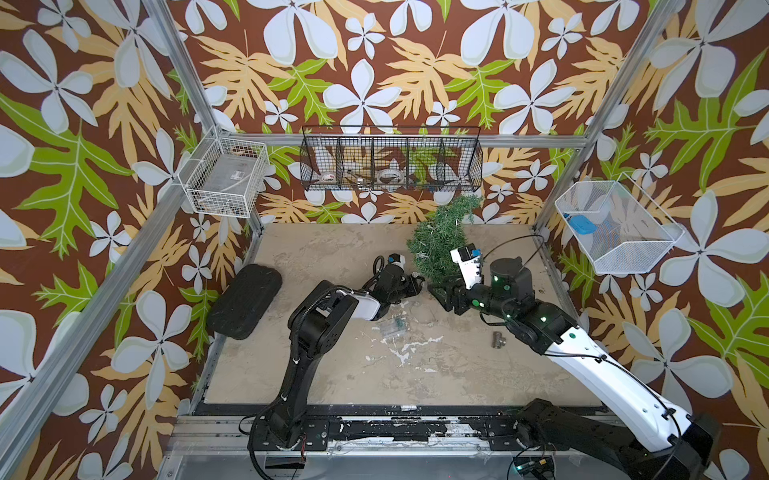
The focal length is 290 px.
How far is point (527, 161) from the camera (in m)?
1.035
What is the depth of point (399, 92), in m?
0.851
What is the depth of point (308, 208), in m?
1.209
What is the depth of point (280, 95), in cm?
86.0
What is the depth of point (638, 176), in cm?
77.4
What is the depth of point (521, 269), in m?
0.533
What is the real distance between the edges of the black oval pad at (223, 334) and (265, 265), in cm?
24.9
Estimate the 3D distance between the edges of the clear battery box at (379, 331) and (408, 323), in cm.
9.4
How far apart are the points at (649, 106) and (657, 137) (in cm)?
9.8
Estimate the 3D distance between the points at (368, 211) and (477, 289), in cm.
69.7
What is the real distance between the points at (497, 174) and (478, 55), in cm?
41.5
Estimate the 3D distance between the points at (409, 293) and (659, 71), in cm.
85.7
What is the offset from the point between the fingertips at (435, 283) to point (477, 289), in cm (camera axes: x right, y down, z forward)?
7.0, 0.4, -10.0
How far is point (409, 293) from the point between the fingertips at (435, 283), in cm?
21.3
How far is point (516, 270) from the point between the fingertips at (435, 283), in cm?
22.3
